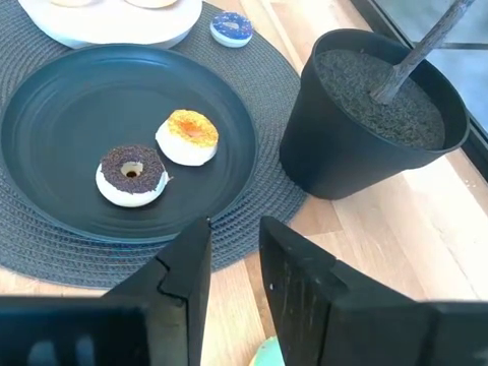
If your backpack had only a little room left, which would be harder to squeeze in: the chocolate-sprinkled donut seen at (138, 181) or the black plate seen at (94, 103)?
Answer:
the black plate
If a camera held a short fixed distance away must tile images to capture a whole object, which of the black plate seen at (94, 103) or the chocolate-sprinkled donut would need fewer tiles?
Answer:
the chocolate-sprinkled donut
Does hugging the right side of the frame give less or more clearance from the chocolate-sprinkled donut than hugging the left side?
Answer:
more
